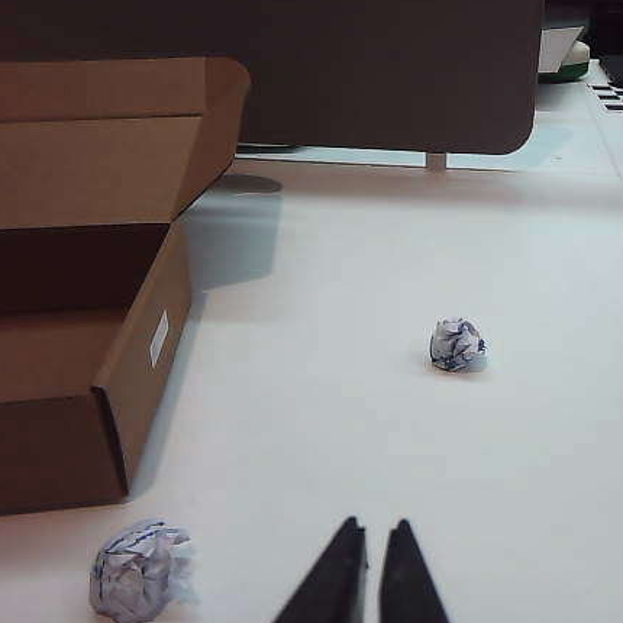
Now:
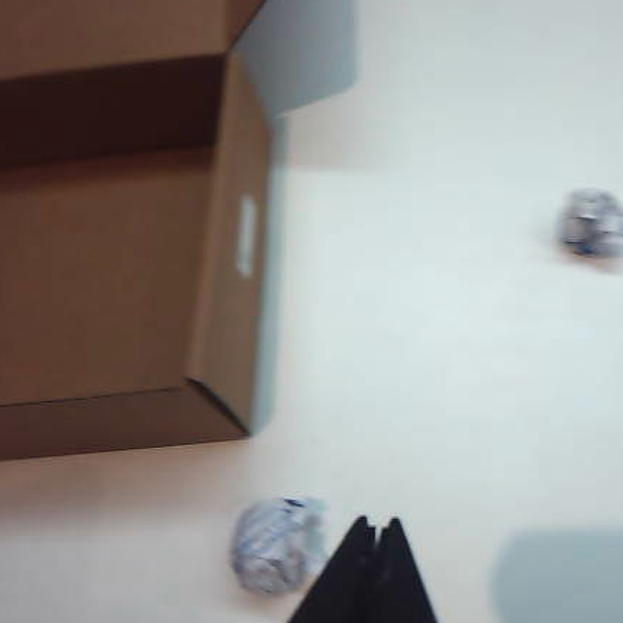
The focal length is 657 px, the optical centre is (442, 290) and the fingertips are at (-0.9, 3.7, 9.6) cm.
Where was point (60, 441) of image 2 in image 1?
out of view
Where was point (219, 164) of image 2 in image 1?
[147, 280]
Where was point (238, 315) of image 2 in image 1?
[142, 384]
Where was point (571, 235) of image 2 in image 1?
[436, 352]
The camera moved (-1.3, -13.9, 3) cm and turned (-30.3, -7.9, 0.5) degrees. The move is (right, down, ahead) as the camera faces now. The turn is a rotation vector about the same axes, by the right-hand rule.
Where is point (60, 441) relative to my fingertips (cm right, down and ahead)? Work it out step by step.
In image 1: out of view, so can't triangulate
Depth by eye ~ 27.9 cm
Right of the camera ~ -16.1 cm
Down from the camera ~ 6.3 cm
From the fingertips = (right, down, depth) - fingertips = (-16.1, 6.3, 27.9) - (-0.9, 3.7, 9.6) = (-15.2, 2.6, 18.3) cm
Would closing now pinch that exact spot? no
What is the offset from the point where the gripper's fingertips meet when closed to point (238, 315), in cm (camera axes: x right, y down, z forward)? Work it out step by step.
In image 1: (142, 384)
Lens distortion: small
Corrected for the turn = (142, 384) rotated by (30.3, 7.9, -0.5) degrees = (231, 29)
Shift in y = 29 - 315 = -286 px
Pixels from centre = 29 - 290 = -261 px
Depth = (focal length * move down - pixels from centre * move ahead) / shift = (657 * (-13.9) - (-261) * 3) / (-286) = (-9132.3 - (-783)) / (-286) = -8349.3 / (-286) = 29.2 cm
Right of the camera = (x - centre x) * depth / focal length = (238 - 442) * 29.2 / 657 = -9.1 cm
Down from the camera = (y - centre y) * depth / focal length = (315 - 290) * 29.2 / 657 = 1.1 cm
From the fingertips = (right, down, depth) - fingertips = (-9.1, 1.1, 29.2) - (-0.9, 3.7, 9.6) = (-8.2, -2.6, 19.6) cm
Would closing now pinch that exact spot? no
